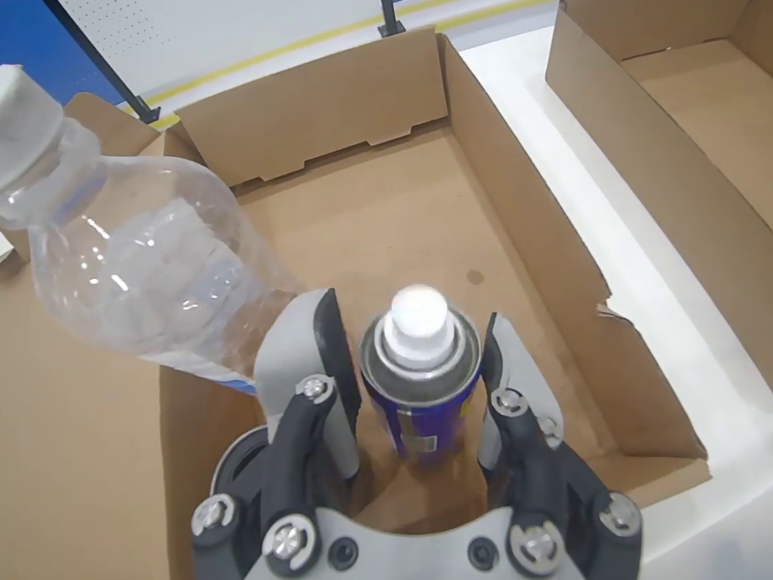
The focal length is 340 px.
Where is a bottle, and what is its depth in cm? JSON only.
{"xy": [148, 258], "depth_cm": 8.7}
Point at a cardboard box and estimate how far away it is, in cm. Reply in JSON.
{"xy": [721, 89], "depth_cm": 26.9}
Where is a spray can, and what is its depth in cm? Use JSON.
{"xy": [417, 353], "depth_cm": 9.7}
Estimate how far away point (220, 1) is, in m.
1.506
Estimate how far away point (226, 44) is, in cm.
167.2
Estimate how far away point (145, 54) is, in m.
1.579
